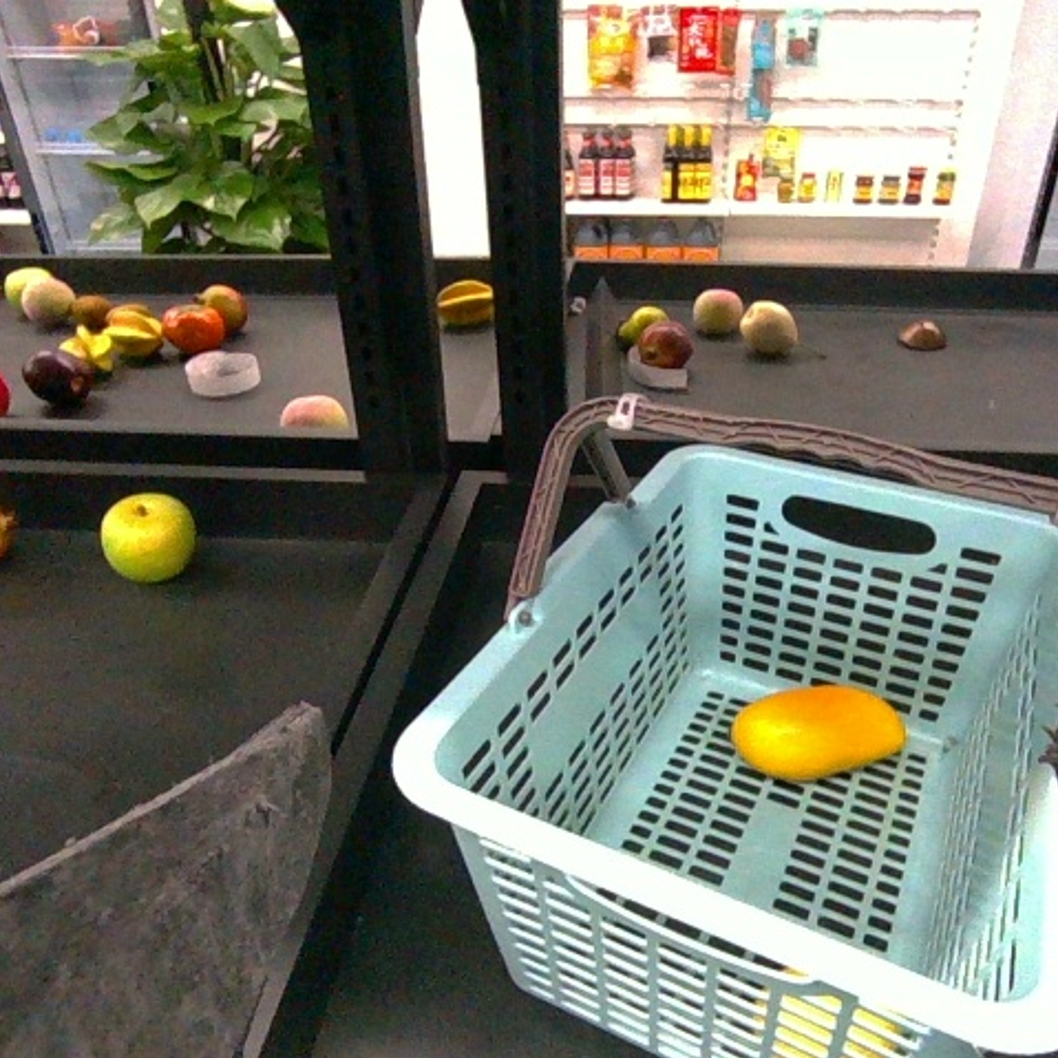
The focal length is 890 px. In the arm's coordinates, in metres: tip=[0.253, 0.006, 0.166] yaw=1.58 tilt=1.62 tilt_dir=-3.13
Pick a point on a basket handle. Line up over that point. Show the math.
Basket handle: pixel (588, 425)
Spot straight below the gripper: below the image
Gap right in the image ≈ -0.007 m
Gap up in the image ≈ 0.352 m
Image right, in the arm's axes = (cos(yaw), sin(yaw)) = (cos(1.58), sin(1.58)) = (-0.009, 1.000)
Image up, in the arm's axes = (-sin(yaw), cos(yaw)) = (-1.000, -0.009)
Move = gap right · image right + gap up · image up = -0.007 · (-0.009, 1.000) + 0.352 · (-1.000, -0.009) = (-0.352, -0.010) m
Target = tip + move = (0.253, 0.006) + (-0.352, -0.010) = (-0.099, -0.004) m
Distance to move = √((-0.352)² + (-0.010)²) = 0.352 m
Lined up before moving (within 0.02 m)? 0.352 ≥ 0.02, so no
